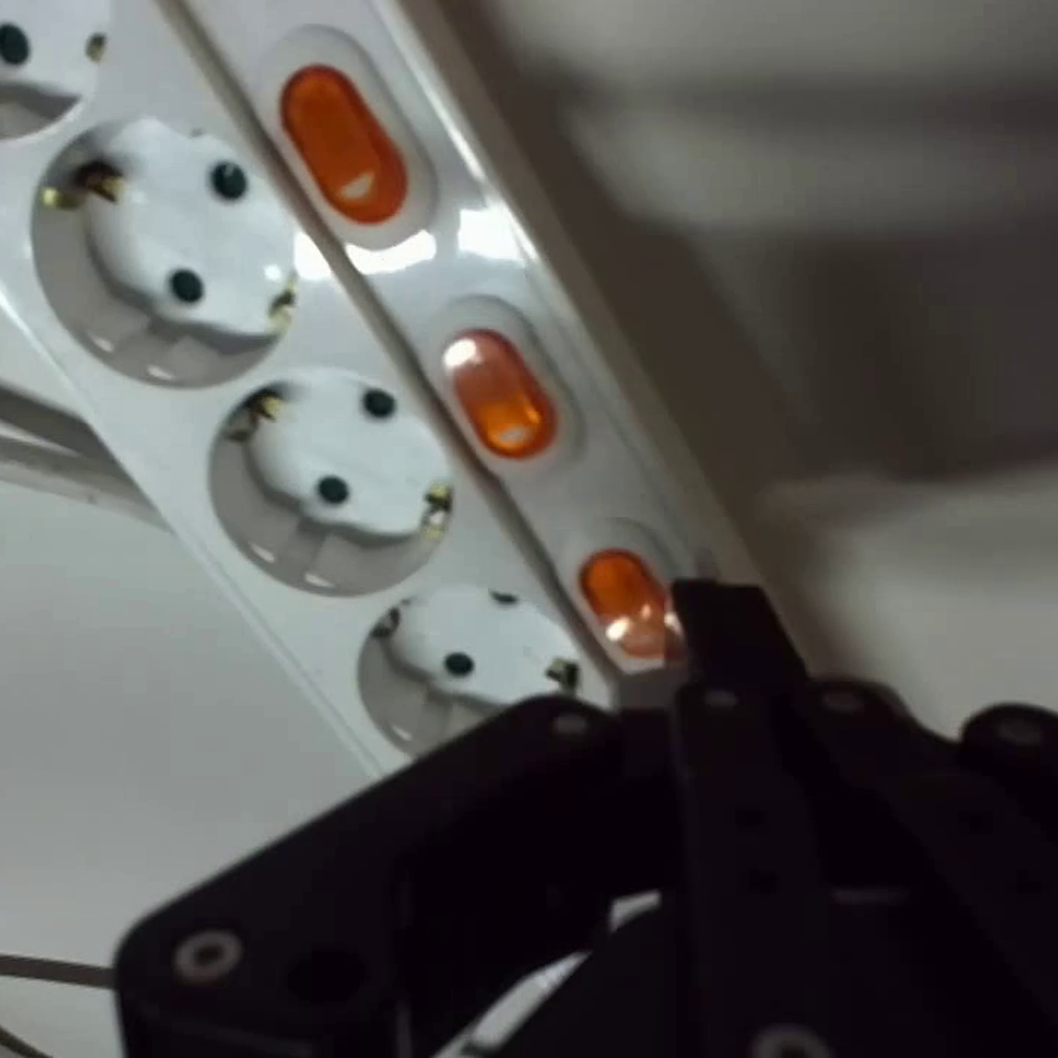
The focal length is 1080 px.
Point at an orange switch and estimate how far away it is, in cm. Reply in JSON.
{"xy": [620, 589], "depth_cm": 17.4}
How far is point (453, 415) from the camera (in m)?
0.165
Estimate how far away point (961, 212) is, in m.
0.182
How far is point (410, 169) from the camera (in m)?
0.148
